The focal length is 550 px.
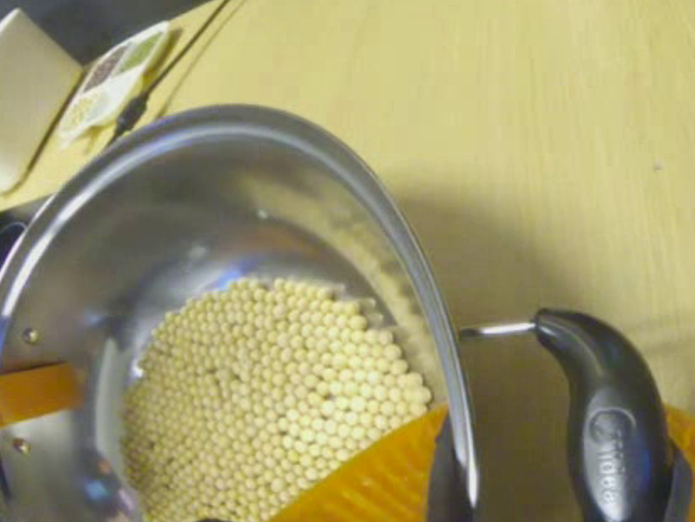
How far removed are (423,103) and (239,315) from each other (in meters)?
0.177

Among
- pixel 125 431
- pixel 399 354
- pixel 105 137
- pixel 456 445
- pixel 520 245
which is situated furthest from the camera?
pixel 105 137

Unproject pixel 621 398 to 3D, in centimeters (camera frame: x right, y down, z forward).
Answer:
(5.4, 3.5, 10.0)

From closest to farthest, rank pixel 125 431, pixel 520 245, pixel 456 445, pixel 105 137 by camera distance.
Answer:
pixel 456 445
pixel 520 245
pixel 125 431
pixel 105 137

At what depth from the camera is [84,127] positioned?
0.550 meters

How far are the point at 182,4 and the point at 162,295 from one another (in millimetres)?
511

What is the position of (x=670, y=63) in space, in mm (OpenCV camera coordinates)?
(167, -119, 230)

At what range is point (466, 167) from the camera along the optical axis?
27.4 cm

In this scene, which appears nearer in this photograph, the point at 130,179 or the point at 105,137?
the point at 130,179

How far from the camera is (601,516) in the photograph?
0.091 metres

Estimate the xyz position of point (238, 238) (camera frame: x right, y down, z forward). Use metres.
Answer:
(-0.053, -0.011, 0.257)

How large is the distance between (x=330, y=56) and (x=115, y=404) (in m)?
0.316

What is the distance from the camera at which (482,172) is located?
0.268 metres

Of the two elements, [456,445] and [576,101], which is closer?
[456,445]

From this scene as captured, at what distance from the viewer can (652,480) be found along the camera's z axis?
8.9 cm

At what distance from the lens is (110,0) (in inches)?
23.98

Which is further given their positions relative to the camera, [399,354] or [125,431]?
[125,431]

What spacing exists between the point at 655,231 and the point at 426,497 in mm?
172

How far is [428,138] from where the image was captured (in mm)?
299

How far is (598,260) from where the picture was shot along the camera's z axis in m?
0.214

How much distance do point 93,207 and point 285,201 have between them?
0.360 feet

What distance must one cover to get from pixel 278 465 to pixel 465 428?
0.131 metres

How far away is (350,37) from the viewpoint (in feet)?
1.287
